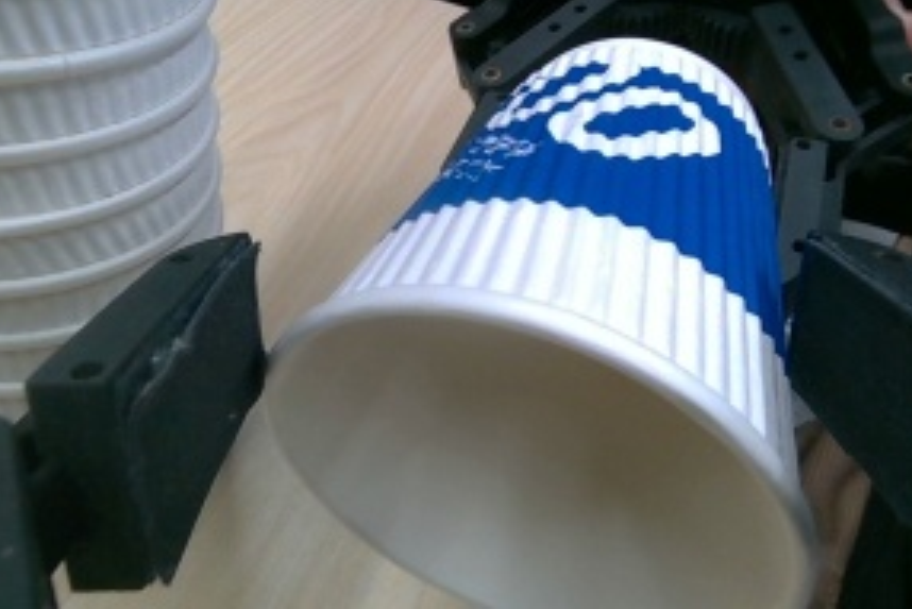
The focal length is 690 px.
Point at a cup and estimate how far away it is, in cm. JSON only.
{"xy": [508, 473], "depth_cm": 11.6}
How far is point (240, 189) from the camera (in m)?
0.308
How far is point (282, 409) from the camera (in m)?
0.090
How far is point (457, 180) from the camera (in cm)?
10.4
